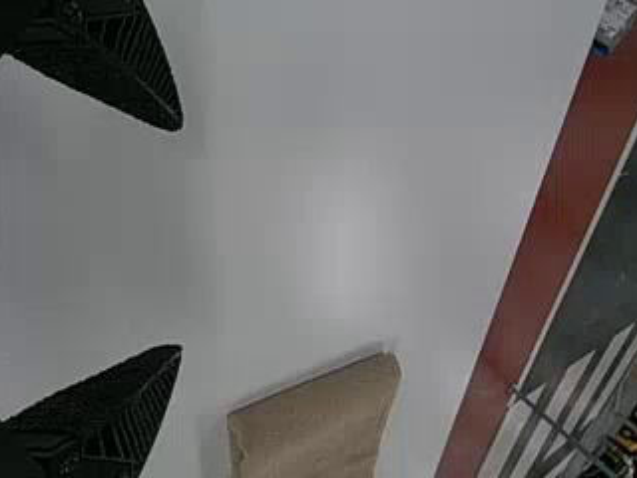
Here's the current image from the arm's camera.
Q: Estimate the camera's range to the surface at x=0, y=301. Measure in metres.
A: Around 0.235 metres
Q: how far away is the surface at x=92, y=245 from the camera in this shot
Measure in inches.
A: Around 9.7 inches
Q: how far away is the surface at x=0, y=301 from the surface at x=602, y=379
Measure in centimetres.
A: Around 588.4 centimetres
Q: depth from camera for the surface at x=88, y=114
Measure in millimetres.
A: Around 215 millimetres
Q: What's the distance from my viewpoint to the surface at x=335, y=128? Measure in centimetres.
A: Around 29.1 centimetres
